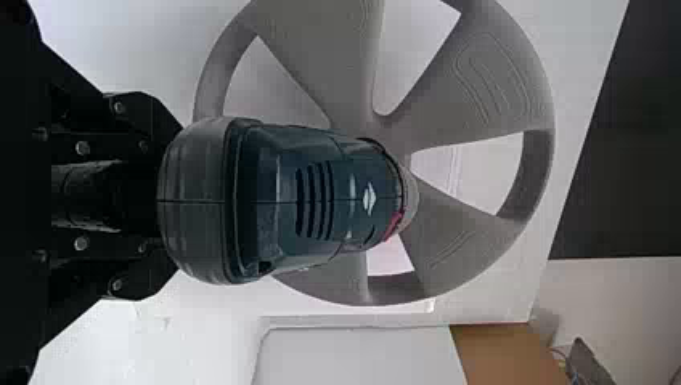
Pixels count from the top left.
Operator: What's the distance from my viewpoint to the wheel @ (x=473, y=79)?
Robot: ~23.3 centimetres
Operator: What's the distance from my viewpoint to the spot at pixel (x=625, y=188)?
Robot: ~110.7 centimetres
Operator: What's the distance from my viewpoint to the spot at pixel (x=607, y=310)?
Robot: ~137.0 centimetres
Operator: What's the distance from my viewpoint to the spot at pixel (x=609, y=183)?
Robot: ~109.4 centimetres
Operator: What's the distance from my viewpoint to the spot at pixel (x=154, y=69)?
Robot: ~33.2 centimetres
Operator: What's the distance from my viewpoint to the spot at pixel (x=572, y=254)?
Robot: ~121.6 centimetres
